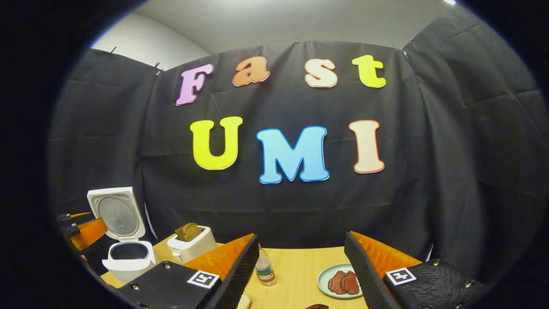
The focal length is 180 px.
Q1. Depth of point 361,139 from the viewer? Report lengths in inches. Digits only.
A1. 30.1

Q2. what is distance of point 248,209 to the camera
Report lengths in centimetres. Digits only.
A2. 81.6

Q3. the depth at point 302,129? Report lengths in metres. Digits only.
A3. 0.835

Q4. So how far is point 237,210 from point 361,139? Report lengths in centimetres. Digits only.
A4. 75.1

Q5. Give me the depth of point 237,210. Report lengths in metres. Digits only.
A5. 0.827

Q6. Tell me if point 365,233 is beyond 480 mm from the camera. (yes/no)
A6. Yes.

